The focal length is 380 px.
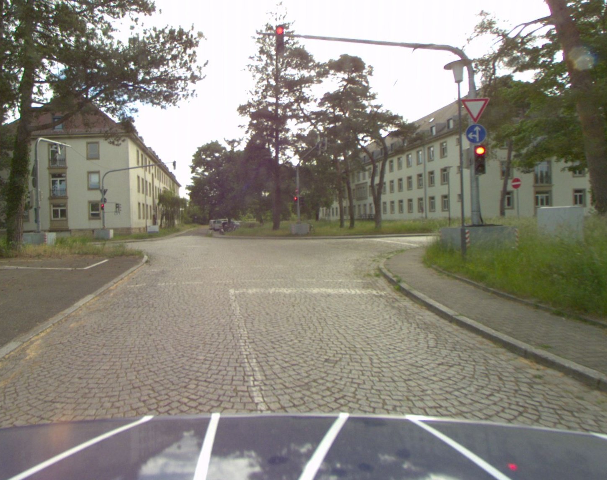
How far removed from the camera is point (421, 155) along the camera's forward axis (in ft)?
198

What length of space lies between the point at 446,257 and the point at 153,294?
8.32 m

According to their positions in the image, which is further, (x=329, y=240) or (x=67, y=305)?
(x=329, y=240)

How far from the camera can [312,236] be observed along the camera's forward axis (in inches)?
1285

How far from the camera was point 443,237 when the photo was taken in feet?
43.5

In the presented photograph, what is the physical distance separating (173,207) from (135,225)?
18.7 m

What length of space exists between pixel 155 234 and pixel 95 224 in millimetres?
7954

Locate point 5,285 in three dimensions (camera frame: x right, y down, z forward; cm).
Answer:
(-794, 125, 871)

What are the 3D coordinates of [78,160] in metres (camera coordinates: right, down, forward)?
(-25.89, -9.11, 38.98)

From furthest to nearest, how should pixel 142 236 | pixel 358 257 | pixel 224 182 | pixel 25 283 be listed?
pixel 224 182, pixel 142 236, pixel 358 257, pixel 25 283

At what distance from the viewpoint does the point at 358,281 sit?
10.8 metres

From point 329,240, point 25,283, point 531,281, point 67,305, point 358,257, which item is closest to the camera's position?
point 67,305

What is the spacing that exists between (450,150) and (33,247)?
5057 centimetres

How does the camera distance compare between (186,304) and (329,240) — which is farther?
(329,240)

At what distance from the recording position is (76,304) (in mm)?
7316

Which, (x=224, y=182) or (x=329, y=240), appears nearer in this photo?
(x=329, y=240)

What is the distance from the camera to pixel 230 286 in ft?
31.2

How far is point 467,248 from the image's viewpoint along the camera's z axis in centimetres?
1098

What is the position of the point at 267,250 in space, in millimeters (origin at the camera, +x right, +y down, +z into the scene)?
(-2008, 526, 19939)

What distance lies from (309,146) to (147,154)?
29053 mm

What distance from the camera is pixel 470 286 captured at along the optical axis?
917cm

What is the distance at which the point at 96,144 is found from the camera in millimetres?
42384

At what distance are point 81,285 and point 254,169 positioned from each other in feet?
101
